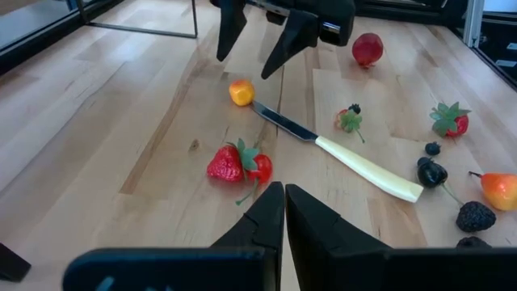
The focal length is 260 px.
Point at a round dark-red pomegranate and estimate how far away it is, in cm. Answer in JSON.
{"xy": [367, 48], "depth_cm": 40.4}
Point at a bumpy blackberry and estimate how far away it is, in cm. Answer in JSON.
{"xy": [476, 216], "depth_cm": 21.5}
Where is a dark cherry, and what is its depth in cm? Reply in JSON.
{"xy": [430, 171], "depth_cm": 24.5}
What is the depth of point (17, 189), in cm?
21.8
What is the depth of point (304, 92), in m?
0.357
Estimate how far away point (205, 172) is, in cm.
24.7
